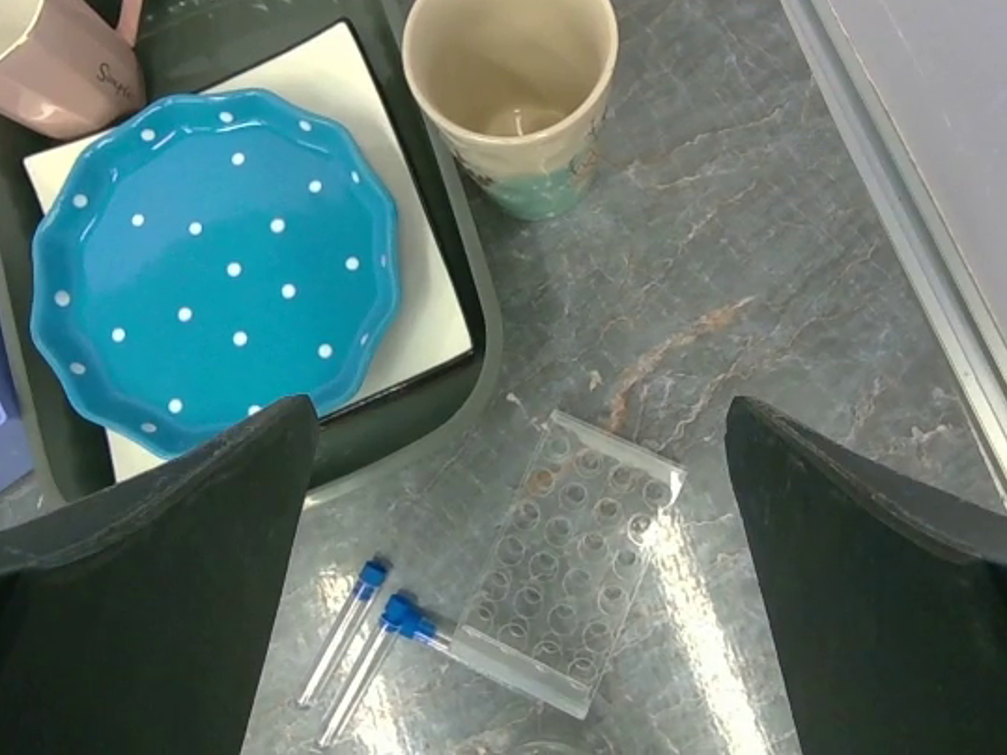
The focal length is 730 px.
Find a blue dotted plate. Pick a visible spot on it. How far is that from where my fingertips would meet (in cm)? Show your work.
Where the fingertips would meet: pixel (517, 410), depth ≈ 14.9 cm
Blue dotted plate: pixel (217, 240), depth ≈ 39.5 cm
Ahead = object depth - fingertip depth = 39.5 - 14.9 = 24.6 cm
Right of the fingertips ≈ -16.6 cm
Down from the fingertips ≈ -5.8 cm
Total distance = sqrt(ahead^2 + right^2 + down^2) = sqrt(24.6^2 + (-16.6)^2 + (-5.8)^2) = 30.2 cm
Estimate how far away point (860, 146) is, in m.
0.427
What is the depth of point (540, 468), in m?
0.408
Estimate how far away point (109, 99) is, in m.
0.426
